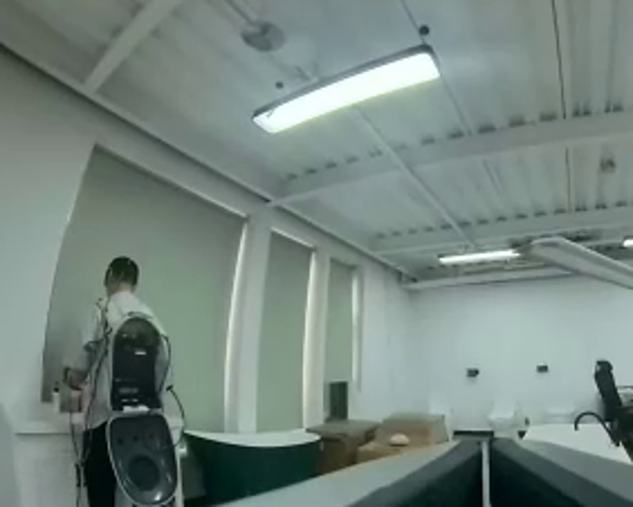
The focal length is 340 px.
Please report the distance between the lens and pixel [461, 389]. 433.6 centimeters.
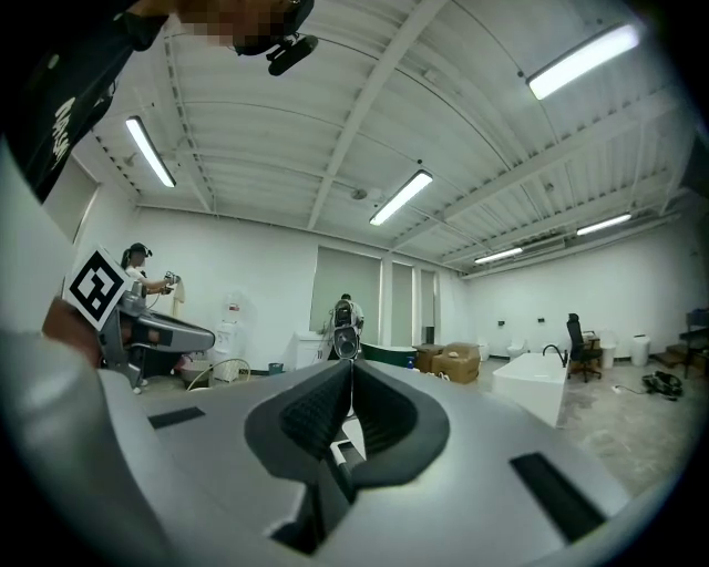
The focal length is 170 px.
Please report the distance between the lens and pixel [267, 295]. 266.6 centimeters.
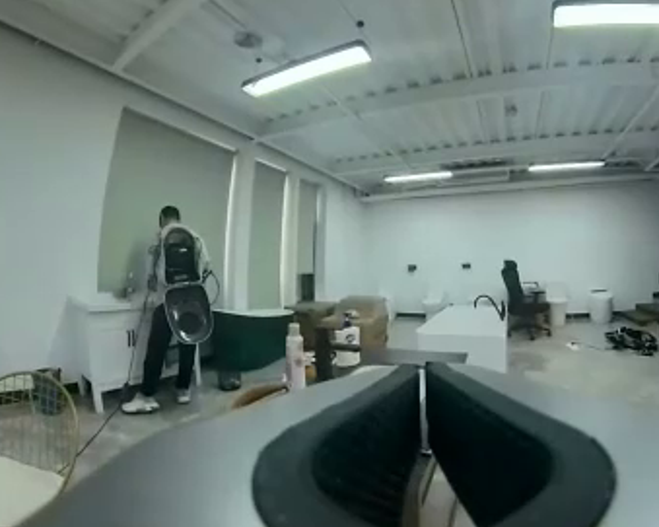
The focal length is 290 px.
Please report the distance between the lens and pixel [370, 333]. 351.4 centimeters.
